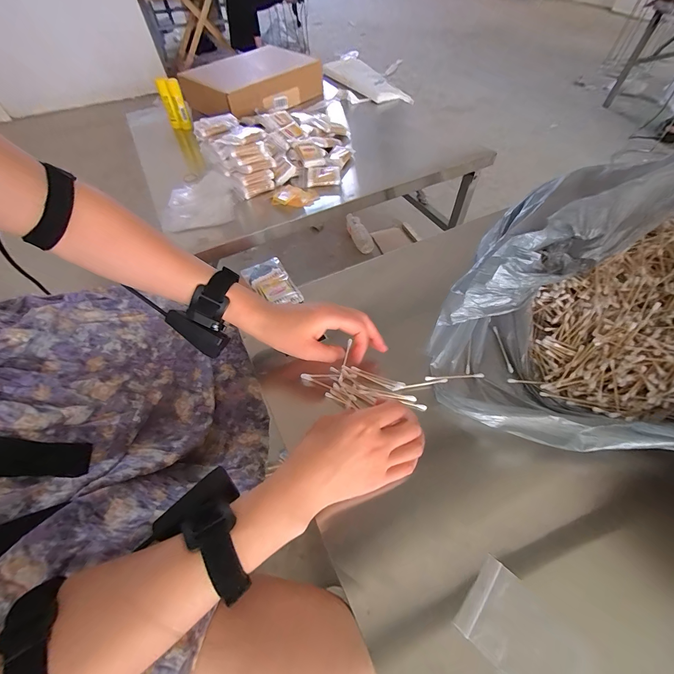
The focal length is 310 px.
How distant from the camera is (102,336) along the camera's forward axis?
398 mm

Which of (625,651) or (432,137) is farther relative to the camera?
(432,137)

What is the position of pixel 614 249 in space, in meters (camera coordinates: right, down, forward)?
(0.350, -0.111, 0.388)

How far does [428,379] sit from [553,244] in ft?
0.804

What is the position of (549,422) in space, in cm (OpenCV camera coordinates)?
(22.7, 9.1, 32.8)

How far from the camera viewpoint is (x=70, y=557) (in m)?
0.253

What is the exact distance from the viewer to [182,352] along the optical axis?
18.18 inches

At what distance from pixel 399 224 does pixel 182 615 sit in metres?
1.409

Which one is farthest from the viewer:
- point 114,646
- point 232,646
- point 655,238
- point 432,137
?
point 432,137

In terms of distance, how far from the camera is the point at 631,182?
1.254ft

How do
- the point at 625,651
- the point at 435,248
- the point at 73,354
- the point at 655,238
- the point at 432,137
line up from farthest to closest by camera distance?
the point at 435,248, the point at 432,137, the point at 655,238, the point at 73,354, the point at 625,651

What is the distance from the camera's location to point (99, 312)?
0.413 metres

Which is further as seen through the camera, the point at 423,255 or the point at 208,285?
the point at 423,255

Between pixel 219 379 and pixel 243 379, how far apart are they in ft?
0.135

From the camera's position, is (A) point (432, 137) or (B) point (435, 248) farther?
(B) point (435, 248)

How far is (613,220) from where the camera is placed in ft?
1.220

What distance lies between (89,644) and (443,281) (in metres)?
1.088

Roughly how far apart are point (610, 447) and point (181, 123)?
1.170 meters

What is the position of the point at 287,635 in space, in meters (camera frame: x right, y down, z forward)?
(-0.039, 0.236, 0.243)

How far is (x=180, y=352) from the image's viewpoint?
461 mm

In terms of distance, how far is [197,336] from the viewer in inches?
14.11

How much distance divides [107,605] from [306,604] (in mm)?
151

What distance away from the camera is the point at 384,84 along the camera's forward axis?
1025 mm
